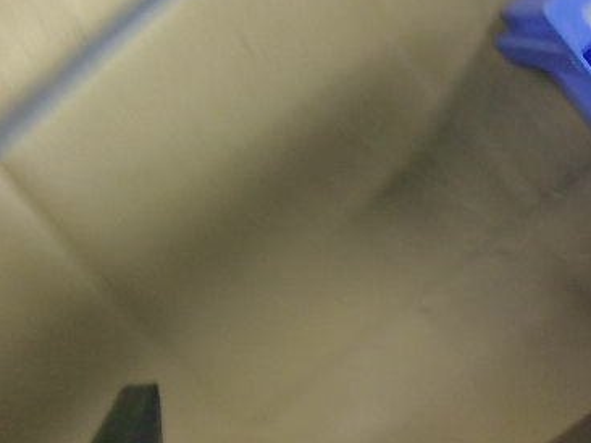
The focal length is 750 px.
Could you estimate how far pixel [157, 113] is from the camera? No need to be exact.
About 0.39 metres
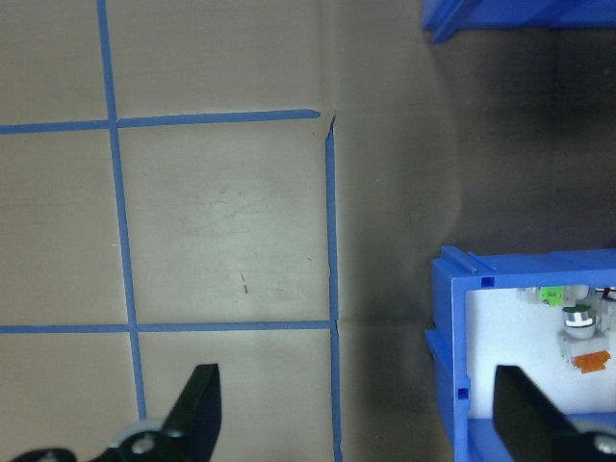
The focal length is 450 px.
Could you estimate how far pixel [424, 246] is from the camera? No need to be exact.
About 0.49 metres
